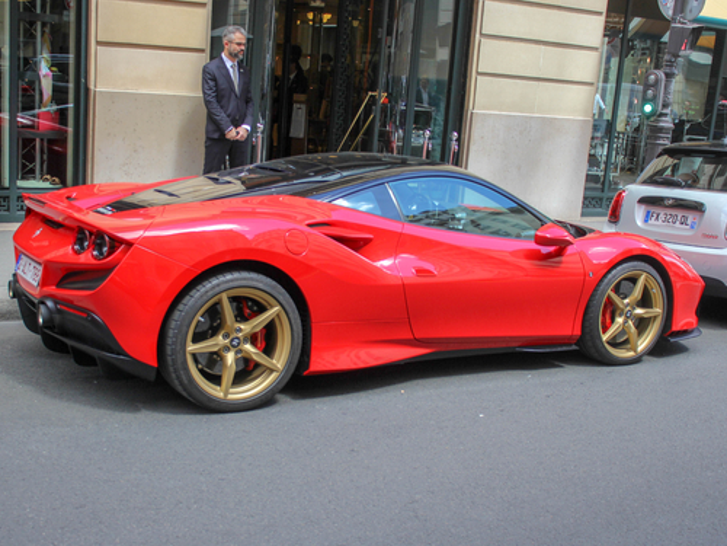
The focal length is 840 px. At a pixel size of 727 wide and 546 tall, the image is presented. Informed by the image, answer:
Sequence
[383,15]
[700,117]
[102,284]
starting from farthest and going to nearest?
1. [700,117]
2. [383,15]
3. [102,284]

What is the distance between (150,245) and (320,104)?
8.95 m

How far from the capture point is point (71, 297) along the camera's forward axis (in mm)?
3972

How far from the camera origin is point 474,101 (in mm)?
11663

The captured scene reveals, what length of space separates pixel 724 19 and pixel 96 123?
9388 millimetres

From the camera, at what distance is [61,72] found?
30.1 feet

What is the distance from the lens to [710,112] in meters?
15.3

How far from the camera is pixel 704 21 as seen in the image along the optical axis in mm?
12497

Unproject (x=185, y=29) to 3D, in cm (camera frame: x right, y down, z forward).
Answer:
(-197, -269, 935)

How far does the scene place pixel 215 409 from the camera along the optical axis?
4.20 m

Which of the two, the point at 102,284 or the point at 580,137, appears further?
the point at 580,137

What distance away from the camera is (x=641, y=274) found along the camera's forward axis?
18.5 feet

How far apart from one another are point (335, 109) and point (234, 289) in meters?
8.24

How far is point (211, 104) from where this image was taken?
8663 mm

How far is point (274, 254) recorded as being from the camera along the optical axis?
4192 mm

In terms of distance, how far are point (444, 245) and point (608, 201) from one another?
943cm

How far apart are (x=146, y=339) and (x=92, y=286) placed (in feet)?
1.17

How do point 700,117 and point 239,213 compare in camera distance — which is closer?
point 239,213

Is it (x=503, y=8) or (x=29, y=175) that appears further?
(x=503, y=8)

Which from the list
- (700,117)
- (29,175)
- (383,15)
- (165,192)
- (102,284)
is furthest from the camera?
(700,117)

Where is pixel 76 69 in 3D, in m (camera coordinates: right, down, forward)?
(-3.14, -2.22, 9.19)

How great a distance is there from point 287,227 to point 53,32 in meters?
6.09

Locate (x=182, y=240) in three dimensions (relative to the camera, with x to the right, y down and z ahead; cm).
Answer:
(-85, -15, 397)
